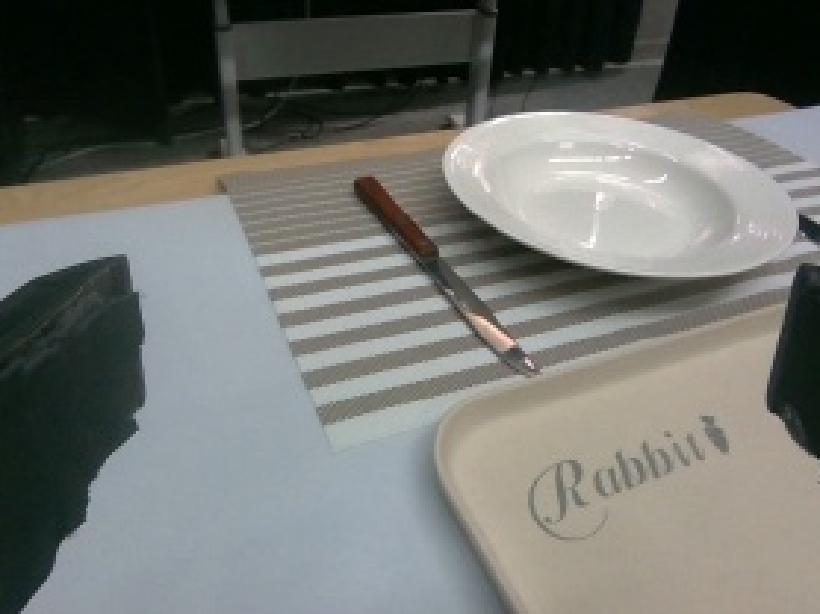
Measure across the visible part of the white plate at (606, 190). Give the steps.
True size ≈ 20.5 cm
Edge pixels: (444, 160), (794, 230)
Apparent size = sqrt((794 - 444)^2 + (230 - 160)^2) = 357 px
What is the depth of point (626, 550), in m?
0.23
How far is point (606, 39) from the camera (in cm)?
264.9
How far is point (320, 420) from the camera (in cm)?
27.6
